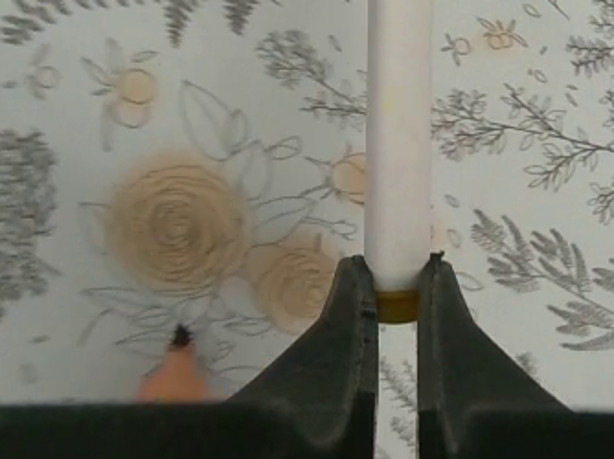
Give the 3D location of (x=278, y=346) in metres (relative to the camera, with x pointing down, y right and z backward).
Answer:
(0.035, -0.008, -0.225)

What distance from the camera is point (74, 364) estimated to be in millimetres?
215

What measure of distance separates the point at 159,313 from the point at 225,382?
0.028m

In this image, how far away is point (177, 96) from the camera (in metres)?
0.221

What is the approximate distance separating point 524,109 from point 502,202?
0.111 feet

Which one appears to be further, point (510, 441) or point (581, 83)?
point (581, 83)

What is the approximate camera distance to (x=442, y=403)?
0.077m

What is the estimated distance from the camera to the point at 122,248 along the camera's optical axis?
218mm

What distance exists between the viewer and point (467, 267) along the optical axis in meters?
0.235

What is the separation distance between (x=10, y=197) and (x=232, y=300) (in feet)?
0.223

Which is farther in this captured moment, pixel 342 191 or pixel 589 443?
pixel 342 191

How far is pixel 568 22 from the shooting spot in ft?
0.800

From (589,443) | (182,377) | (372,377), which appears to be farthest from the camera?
(182,377)

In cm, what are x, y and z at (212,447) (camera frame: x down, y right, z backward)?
(1.0, -0.4, -3.5)

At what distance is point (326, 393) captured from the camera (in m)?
0.082

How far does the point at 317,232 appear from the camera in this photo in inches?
8.94

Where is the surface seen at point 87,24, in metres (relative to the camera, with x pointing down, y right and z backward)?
(-0.060, -0.063, -0.217)

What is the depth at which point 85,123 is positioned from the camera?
0.217 metres

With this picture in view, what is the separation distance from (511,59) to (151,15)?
0.118 metres

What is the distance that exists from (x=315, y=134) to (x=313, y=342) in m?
0.136

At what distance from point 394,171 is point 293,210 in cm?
9.4

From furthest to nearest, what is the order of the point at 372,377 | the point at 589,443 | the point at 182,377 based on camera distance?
the point at 182,377 > the point at 372,377 > the point at 589,443

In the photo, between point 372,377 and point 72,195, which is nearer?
point 372,377
